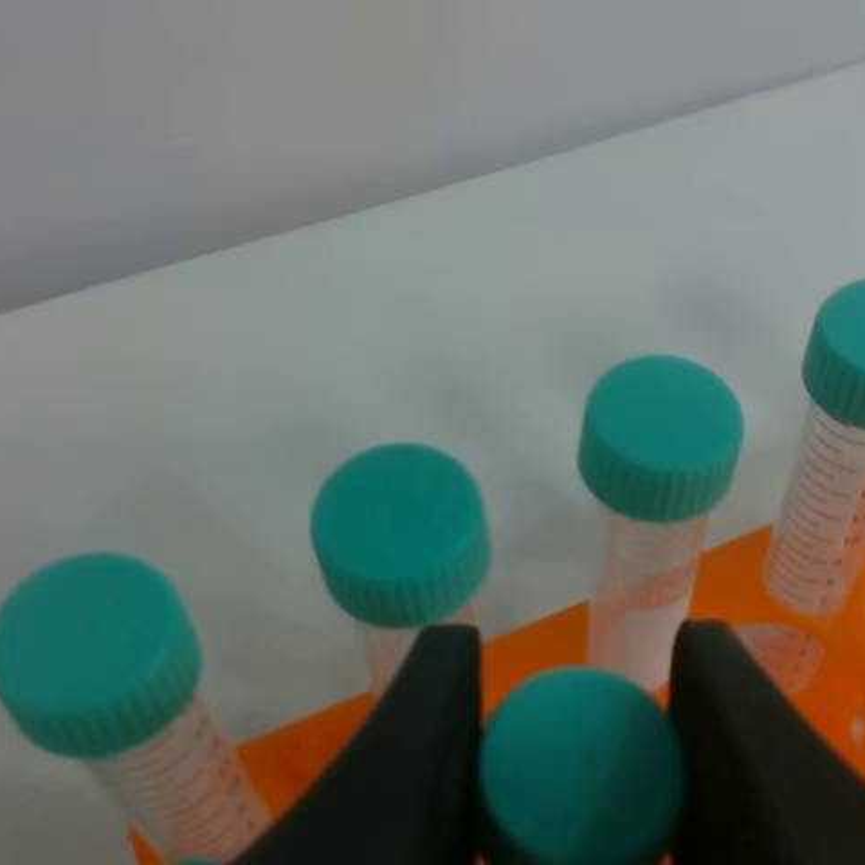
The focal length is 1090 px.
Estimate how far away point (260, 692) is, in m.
0.244
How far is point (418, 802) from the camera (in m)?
0.085
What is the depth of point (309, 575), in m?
0.262
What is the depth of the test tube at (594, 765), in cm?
10.7
